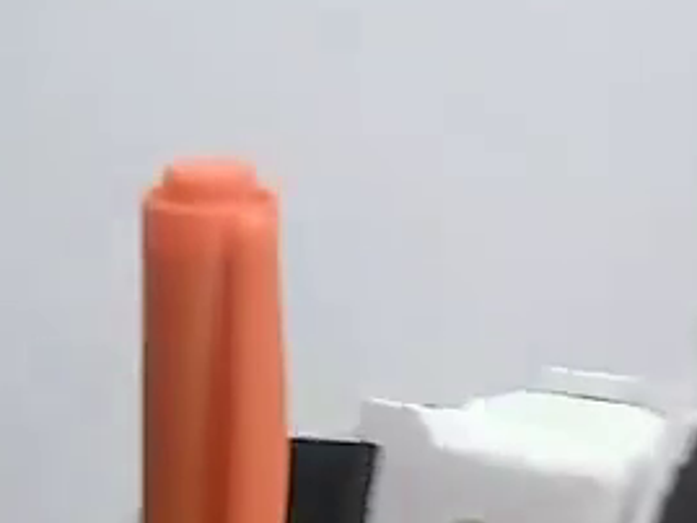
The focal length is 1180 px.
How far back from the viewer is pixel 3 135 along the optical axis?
107.4 cm

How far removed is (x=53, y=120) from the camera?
105.3cm

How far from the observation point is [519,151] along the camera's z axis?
2.768ft

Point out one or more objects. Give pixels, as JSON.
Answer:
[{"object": "marker", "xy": [213, 400]}]

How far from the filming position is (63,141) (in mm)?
1041

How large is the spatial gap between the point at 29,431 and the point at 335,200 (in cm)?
31.4

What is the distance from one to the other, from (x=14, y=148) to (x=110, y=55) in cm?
12.4

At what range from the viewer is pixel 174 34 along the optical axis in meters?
1.025

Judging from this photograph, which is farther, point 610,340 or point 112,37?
point 112,37

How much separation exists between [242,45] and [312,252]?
0.211m

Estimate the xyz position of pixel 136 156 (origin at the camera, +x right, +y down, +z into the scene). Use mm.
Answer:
(-181, -90, 1000)

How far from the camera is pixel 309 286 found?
0.875 m

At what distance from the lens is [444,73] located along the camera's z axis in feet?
2.935

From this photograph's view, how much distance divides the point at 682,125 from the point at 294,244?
28.4 centimetres

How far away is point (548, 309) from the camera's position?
0.790 meters

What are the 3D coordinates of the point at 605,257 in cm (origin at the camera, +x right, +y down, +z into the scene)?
(16.7, -0.2, 78.8)
